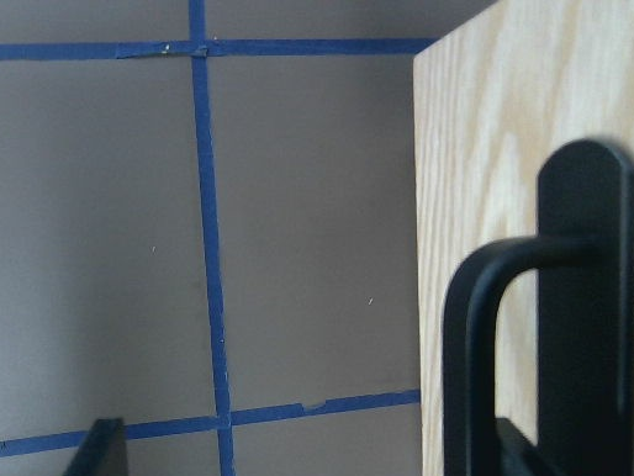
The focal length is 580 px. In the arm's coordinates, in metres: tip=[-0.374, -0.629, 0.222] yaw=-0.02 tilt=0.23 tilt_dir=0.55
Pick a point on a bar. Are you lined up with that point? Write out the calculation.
Bar: at (468, 418)
Spot straight below the gripper: (216, 327)
Offset right in the image ≈ 0.034 m
Offset up in the image ≈ 0.011 m, ignoring height (the point only appears below the landing spot because of the viewpoint)
Image right, in the arm's axes = (cos(yaw), sin(yaw)) = (cos(-0.02), sin(-0.02)) = (1.000, -0.020)
Image up, in the arm's axes = (-sin(yaw), cos(yaw)) = (0.020, 1.000)
Move = offset right × image right + offset up × image up = 0.034 × (1.000, -0.020) + 0.011 × (0.020, 1.000) = (0.034, 0.010) m
Goal = tip + move = (-0.374, -0.629) + (0.034, 0.010) = (-0.340, -0.619) m
Distance to move = √(0.034² + 0.010²) = 0.035 m
Lined up (within 0.02 m)? 0.035 ≥ 0.02, so no
